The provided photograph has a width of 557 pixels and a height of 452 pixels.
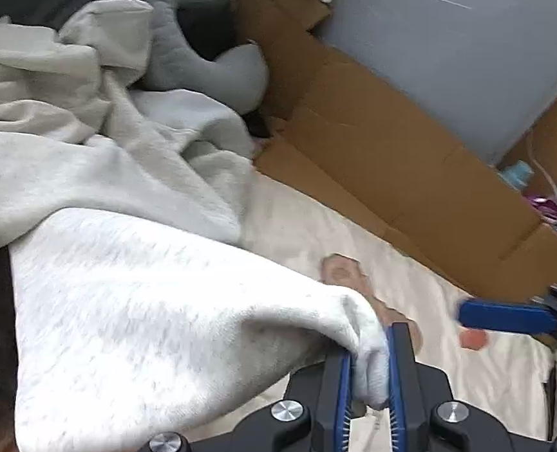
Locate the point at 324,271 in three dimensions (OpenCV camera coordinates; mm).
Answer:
(70, 69, 595)

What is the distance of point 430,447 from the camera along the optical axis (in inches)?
2.78

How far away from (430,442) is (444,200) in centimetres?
68.9

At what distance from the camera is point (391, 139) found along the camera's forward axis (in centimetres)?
70.2

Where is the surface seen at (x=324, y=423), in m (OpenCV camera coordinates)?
(0.008, 0.044, 0.080)

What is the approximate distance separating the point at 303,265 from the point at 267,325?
0.458 metres

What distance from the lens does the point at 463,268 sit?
28.56 inches

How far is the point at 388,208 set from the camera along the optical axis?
76.4cm

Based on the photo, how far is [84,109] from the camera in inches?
16.57

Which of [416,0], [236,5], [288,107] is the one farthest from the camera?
[288,107]

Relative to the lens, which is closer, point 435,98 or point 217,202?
point 217,202

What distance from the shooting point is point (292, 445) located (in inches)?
2.98

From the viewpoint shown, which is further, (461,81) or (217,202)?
(461,81)

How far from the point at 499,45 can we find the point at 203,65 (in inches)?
19.28

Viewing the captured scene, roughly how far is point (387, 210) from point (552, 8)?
19.85 inches

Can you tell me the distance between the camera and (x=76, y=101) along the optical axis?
41.0cm

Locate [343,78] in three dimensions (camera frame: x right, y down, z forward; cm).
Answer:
(11.2, -27.6, 70.0)

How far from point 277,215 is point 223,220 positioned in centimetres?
14.9

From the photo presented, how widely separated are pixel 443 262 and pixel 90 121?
674 millimetres

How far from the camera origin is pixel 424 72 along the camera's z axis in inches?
25.15

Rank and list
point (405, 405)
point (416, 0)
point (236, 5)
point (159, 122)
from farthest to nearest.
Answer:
point (236, 5) → point (416, 0) → point (159, 122) → point (405, 405)

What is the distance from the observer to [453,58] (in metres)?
0.601

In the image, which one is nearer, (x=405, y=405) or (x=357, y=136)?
(x=405, y=405)
